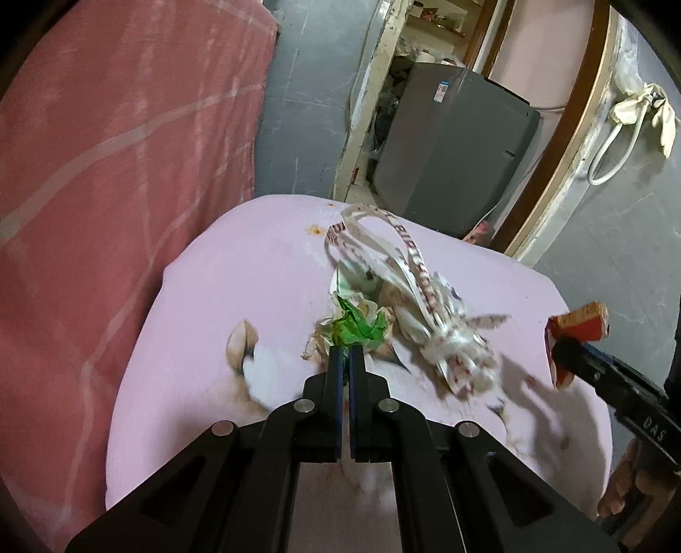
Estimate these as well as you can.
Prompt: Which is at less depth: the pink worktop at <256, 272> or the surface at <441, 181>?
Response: the pink worktop at <256, 272>

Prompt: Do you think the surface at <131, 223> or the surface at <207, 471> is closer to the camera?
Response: the surface at <207, 471>

